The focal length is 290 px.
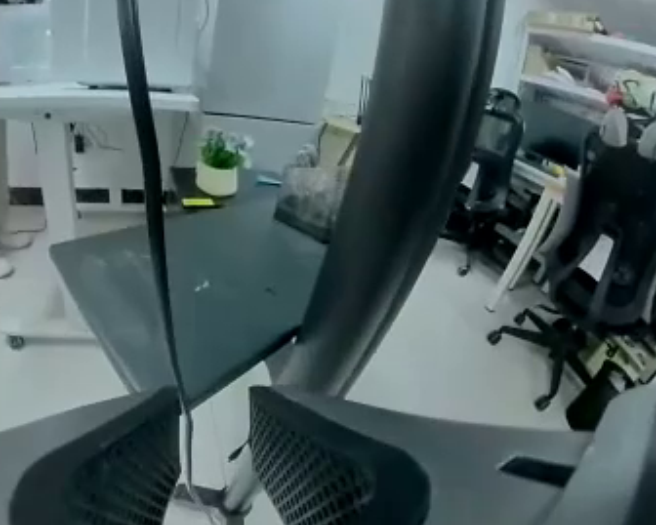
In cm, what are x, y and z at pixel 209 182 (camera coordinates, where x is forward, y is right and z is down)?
(77.3, -32.7, -23.2)

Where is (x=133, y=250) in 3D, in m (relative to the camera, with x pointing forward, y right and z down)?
(0.265, -0.202, -0.010)

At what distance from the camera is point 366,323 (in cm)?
20.5

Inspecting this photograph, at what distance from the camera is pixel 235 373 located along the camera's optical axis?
193 millimetres

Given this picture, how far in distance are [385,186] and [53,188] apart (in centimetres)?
66.6

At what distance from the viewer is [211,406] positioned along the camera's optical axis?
2.497ft

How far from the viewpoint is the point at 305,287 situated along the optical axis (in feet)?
1.01

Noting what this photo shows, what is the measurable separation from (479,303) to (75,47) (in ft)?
6.82

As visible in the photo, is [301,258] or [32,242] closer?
[301,258]

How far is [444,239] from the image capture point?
246.9 centimetres

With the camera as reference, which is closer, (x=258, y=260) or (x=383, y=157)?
(x=383, y=157)

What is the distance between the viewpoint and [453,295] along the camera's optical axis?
5.829 feet

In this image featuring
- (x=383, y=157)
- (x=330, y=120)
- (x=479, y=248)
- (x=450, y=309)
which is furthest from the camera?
(x=479, y=248)

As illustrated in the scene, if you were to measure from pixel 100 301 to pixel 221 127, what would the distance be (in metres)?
0.92

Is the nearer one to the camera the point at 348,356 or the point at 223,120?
the point at 348,356

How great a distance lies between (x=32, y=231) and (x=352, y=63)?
6.445 ft

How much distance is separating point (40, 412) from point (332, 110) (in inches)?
71.65

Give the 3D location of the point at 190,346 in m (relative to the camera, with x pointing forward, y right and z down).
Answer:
(0.195, -0.096, 0.064)

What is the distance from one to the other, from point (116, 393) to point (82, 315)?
2.267 feet

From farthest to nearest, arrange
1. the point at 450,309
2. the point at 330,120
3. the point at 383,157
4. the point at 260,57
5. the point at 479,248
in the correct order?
the point at 479,248 > the point at 450,309 > the point at 330,120 > the point at 260,57 > the point at 383,157

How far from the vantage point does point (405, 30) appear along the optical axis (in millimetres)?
121

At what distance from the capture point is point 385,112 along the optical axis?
0.14m

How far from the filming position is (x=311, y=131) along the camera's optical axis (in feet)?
3.99
